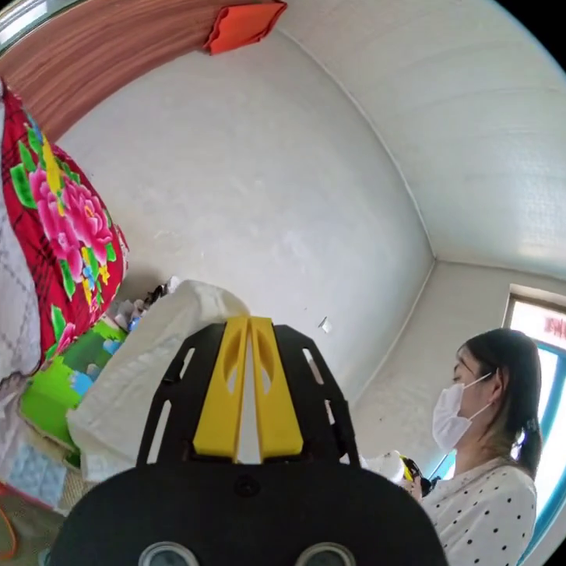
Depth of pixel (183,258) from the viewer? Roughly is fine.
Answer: 117 cm from the camera.
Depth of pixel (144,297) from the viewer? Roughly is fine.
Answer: 106 cm from the camera.
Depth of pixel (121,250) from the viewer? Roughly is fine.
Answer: 78 cm from the camera.
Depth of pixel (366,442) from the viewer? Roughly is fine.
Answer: 180 cm from the camera.
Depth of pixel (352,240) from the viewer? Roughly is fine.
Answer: 181 cm from the camera.
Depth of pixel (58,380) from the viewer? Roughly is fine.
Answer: 24 cm from the camera.
